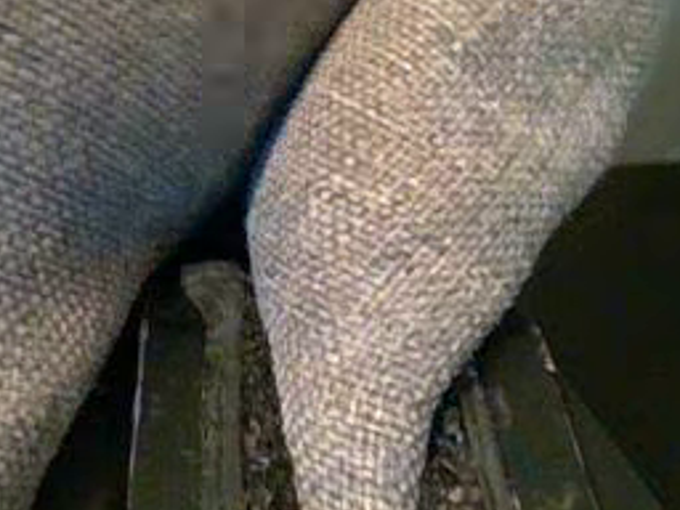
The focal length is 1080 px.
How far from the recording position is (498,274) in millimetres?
76

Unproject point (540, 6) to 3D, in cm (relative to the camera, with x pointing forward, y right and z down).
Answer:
(7.9, 1.4, -1.8)

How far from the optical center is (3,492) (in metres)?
0.07

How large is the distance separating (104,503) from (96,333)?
0.01 metres

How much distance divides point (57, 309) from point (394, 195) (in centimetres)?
2.4

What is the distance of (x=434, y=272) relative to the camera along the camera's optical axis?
0.07 metres

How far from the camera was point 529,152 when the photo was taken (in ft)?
0.26

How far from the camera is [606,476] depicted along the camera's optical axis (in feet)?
0.24

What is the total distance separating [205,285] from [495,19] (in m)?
0.03

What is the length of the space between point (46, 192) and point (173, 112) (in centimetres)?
1.1

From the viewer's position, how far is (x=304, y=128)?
0.08 metres

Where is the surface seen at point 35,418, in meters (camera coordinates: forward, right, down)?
(0.071, -0.020, 0.011)

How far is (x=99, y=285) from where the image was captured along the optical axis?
7.4cm

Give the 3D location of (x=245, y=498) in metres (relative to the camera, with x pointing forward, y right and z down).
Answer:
(0.069, -0.006, 0.015)

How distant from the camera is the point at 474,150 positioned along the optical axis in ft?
0.25

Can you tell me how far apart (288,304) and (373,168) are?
11 mm

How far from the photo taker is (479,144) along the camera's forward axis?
0.250 ft

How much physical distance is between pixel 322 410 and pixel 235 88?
24 millimetres
